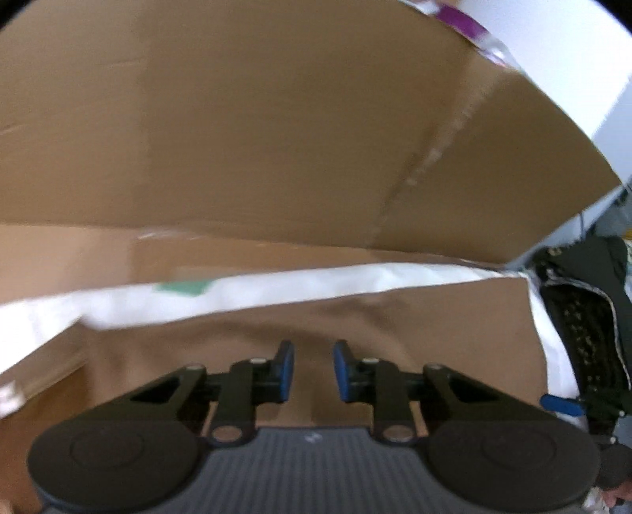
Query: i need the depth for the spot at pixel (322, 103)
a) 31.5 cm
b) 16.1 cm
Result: b) 16.1 cm
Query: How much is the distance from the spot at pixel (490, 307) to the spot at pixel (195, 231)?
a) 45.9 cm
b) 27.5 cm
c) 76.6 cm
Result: b) 27.5 cm
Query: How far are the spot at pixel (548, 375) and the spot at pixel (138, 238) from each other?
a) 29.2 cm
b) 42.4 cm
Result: b) 42.4 cm
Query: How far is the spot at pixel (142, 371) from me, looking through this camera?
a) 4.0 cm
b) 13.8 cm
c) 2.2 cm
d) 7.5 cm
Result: b) 13.8 cm
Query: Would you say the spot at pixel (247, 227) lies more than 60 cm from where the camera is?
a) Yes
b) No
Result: b) No
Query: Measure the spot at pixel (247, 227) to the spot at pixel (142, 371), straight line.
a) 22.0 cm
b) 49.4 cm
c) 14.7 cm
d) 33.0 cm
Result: c) 14.7 cm
